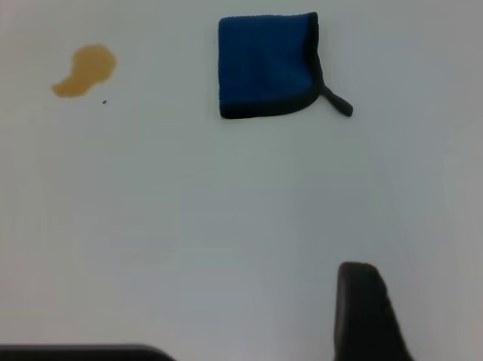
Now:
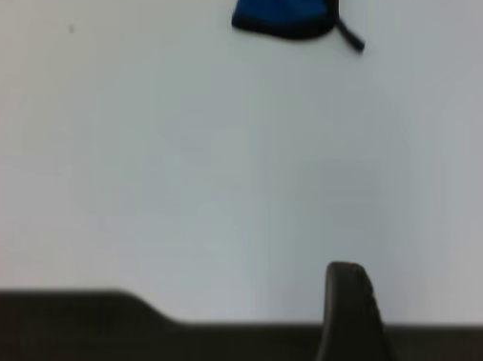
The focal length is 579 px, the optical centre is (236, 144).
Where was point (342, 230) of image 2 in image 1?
hidden
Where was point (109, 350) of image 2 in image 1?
out of view
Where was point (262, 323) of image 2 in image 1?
out of view
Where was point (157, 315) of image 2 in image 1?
out of view
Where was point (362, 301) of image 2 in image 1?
on the gripper
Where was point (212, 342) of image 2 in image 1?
out of view
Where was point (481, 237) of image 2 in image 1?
out of view
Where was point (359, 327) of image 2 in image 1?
on the gripper
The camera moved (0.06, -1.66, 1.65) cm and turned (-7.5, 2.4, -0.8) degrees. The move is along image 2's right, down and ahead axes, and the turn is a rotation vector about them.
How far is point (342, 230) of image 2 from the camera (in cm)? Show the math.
In image 1: hidden, so can't triangulate
Estimated depth ≈ 48.0 cm
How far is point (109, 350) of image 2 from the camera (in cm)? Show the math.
In image 1: out of view, so can't triangulate
Estimated depth ≈ 44.6 cm
